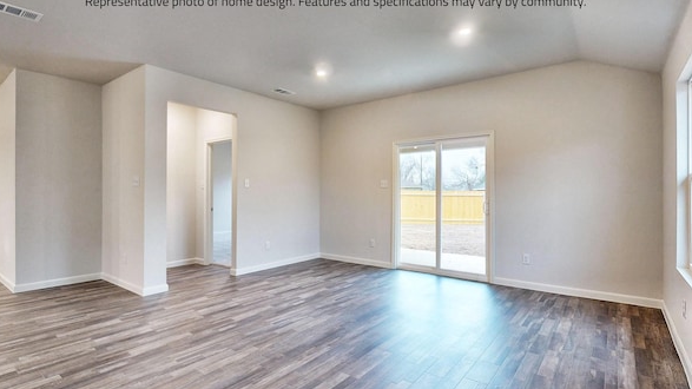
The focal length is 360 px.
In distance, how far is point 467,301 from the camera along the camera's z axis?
405 centimetres

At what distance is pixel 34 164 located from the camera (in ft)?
14.5

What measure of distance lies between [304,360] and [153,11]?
298 cm

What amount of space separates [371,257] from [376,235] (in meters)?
0.39

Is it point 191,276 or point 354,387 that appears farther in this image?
point 191,276

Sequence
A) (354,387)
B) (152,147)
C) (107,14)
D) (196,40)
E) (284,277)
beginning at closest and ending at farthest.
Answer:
(354,387), (107,14), (196,40), (152,147), (284,277)

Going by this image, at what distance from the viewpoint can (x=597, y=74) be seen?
4.12 metres

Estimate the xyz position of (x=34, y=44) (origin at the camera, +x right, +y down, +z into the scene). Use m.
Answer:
(-3.07, -1.48, 3.47)

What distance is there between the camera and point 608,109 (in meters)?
4.07

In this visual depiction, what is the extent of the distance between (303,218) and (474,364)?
4.20m

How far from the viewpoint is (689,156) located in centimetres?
296

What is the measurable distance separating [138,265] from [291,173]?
2718 mm

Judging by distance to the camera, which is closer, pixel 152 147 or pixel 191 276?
pixel 152 147

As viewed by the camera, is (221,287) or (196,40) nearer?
(196,40)

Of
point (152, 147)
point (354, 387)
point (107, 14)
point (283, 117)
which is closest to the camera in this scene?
point (354, 387)

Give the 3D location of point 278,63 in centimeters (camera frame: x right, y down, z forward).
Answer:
(-78, -152, 415)

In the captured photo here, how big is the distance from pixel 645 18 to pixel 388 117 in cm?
344

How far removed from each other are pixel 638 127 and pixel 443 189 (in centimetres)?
228

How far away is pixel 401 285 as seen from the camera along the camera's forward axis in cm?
471

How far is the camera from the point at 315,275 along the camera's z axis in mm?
5240

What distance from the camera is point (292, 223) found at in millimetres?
6150

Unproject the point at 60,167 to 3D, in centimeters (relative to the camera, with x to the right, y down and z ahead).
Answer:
(-372, -35, 462)

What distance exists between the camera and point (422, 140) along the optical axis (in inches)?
215
